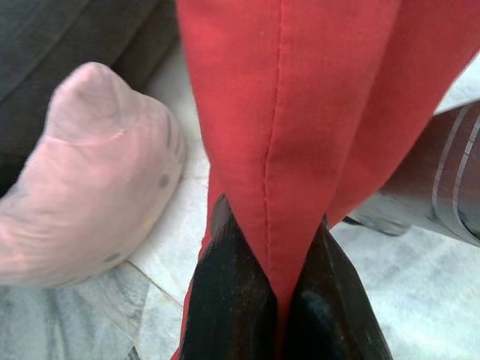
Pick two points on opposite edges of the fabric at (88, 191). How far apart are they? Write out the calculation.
Physical span ≈ 37.0 cm
Opposite edges: (41, 286), (138, 93)
Span in the image = √((138 − 41)² + (286 − 93)²) = 216 px
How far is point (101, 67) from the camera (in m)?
0.443
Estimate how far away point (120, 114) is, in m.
0.466
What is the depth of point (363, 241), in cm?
59.2
